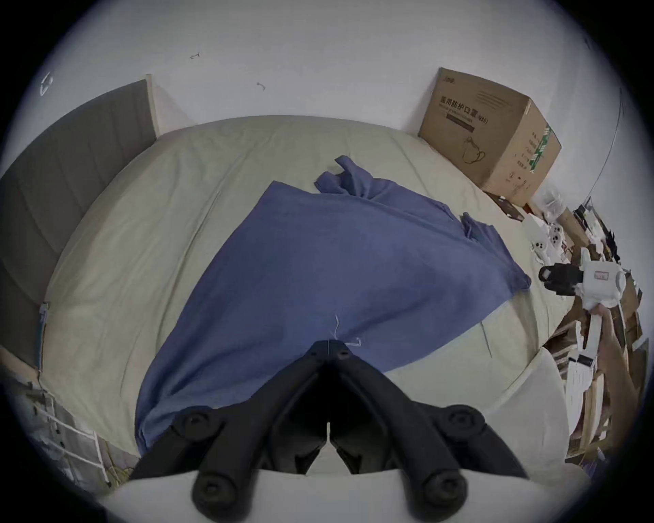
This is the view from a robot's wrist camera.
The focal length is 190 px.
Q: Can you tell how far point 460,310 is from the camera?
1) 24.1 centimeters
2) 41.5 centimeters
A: 1) 24.1 centimeters
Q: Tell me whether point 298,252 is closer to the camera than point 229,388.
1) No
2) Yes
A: 1) No
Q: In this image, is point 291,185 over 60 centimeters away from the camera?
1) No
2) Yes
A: 1) No
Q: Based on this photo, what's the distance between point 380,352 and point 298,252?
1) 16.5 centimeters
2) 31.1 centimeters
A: 1) 16.5 centimeters
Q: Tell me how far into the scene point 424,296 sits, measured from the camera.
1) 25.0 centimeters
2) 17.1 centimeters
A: 1) 25.0 centimeters
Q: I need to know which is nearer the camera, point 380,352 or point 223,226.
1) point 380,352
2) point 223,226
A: 1) point 380,352
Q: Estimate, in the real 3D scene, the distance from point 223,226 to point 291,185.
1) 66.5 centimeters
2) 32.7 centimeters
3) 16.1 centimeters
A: 3) 16.1 centimeters
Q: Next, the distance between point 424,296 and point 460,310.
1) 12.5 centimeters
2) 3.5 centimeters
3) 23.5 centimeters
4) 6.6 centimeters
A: 4) 6.6 centimeters
